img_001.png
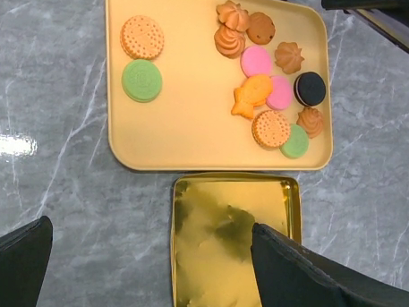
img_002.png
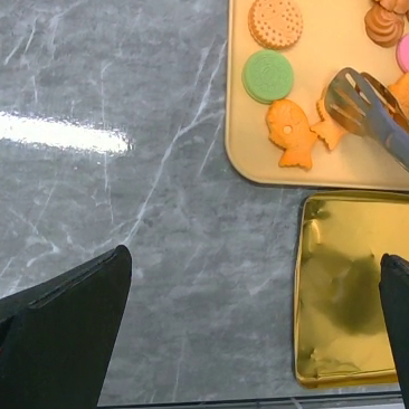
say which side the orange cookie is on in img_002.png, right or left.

right

